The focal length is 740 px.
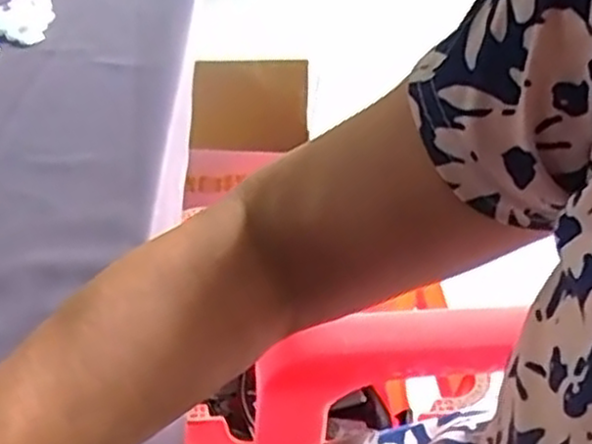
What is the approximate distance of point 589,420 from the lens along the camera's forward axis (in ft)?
0.73

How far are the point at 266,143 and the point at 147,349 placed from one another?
34.53 inches

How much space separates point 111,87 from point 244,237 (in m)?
0.32

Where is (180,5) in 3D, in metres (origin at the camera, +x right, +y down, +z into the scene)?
(-0.118, -0.217, 0.761)

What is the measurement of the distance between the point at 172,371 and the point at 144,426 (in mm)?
28

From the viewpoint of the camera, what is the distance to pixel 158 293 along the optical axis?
328 mm

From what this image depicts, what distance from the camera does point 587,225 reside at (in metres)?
0.25

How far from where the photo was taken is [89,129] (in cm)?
56.5

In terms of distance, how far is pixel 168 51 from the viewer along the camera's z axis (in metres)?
0.67

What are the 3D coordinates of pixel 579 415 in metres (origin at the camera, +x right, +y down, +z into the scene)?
(0.083, 0.057, 0.226)

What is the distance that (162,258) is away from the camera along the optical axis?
340 mm

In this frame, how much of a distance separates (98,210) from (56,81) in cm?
19.5

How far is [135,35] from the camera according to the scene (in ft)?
2.32

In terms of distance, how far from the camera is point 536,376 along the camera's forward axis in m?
0.25

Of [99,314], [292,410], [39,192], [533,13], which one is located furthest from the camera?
[39,192]

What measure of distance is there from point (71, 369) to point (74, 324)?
0.02 m

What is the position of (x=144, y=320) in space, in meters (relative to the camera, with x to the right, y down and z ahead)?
(-0.067, 0.043, 0.322)

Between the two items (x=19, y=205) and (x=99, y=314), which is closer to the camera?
(x=99, y=314)

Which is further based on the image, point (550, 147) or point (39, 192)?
point (39, 192)

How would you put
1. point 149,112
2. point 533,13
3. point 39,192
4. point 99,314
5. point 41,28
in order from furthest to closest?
1. point 41,28
2. point 149,112
3. point 39,192
4. point 99,314
5. point 533,13

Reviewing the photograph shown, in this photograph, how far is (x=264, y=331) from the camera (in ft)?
1.15

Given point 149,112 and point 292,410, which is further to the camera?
point 149,112
